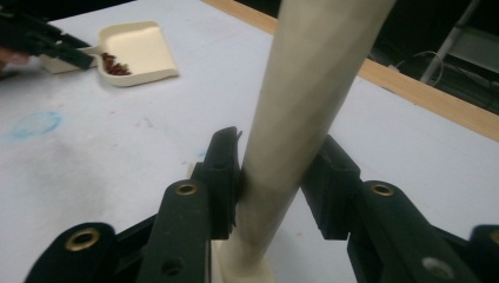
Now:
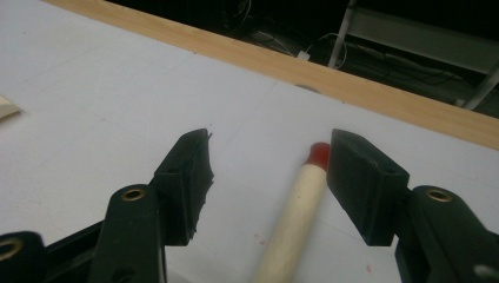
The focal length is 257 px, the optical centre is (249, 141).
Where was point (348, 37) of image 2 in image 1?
[449, 57]
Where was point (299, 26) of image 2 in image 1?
[394, 40]
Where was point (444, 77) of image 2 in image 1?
out of view
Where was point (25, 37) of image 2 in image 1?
[188, 23]
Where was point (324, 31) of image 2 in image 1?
[421, 48]
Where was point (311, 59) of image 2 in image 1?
[400, 75]
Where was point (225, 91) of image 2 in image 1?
hidden
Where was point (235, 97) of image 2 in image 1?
hidden
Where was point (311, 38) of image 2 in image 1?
[405, 53]
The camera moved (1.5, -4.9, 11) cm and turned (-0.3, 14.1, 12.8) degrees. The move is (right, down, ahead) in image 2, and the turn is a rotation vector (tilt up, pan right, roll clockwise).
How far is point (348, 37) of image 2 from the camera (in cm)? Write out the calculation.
Same point in image 1: (449, 57)
Lens distortion: small
Without the rotation = (449, 57) rotated by (0.3, -14.1, -12.8) degrees = (344, 36)
Disparity in x = 344 - 348 = -4 px, too small to triangulate
Estimated depth ≈ 145.0 cm
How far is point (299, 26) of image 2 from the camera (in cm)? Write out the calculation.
Same point in image 1: (394, 40)
Lens distortion: small
Without the rotation = (394, 40) rotated by (0.3, -14.1, -12.8) degrees = (297, 27)
Disparity in x = 297 - 299 = -2 px, too small to triangulate
Estimated depth ≈ 165.0 cm
